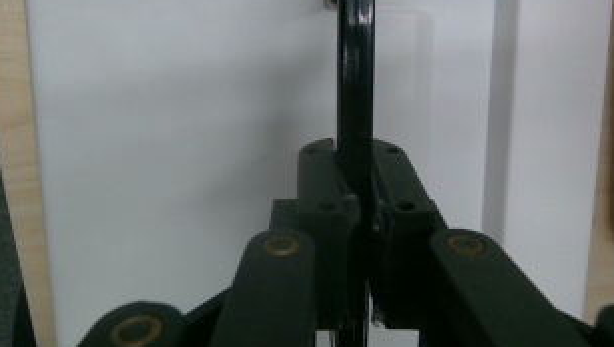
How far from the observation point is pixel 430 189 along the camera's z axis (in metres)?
0.18

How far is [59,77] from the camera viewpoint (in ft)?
0.50

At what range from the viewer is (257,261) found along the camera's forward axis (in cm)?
7.0

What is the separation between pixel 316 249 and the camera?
0.264 feet

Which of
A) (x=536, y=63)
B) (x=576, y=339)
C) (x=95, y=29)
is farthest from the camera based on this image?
(x=536, y=63)

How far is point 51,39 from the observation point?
0.492 ft

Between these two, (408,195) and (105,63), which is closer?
(408,195)

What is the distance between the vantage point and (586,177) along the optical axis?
18.4 centimetres

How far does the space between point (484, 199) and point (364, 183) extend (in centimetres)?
10.8

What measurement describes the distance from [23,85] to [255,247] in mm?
130

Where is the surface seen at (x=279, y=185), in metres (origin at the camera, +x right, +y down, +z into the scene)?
(-0.011, 0.005, 0.171)

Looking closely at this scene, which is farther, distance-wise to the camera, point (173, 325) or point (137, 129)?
point (137, 129)

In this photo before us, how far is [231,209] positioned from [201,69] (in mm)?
55

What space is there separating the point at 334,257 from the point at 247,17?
0.352ft

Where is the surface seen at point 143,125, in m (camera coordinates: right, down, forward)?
(-0.060, -0.018, 0.160)

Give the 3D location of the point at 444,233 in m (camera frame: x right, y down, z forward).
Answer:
(0.024, 0.011, 0.078)

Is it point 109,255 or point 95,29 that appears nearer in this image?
point 95,29

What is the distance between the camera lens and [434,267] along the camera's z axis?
73mm

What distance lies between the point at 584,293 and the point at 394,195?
16.9 centimetres

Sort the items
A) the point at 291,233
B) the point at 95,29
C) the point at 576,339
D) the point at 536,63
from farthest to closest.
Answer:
the point at 536,63
the point at 95,29
the point at 291,233
the point at 576,339

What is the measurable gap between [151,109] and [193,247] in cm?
5.6

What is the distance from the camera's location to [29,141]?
0.16 meters

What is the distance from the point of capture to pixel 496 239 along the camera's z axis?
0.19m
